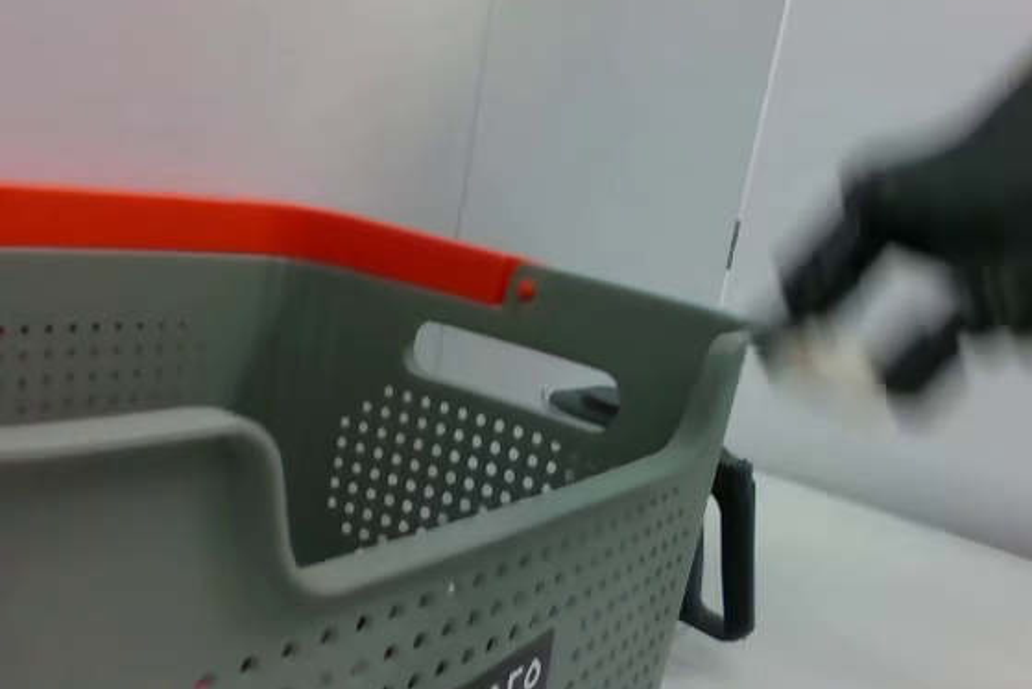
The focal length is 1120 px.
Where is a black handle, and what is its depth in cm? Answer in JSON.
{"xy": [732, 625], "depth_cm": 56.6}
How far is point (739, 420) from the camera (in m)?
1.002
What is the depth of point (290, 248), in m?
0.517
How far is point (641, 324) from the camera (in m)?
0.460
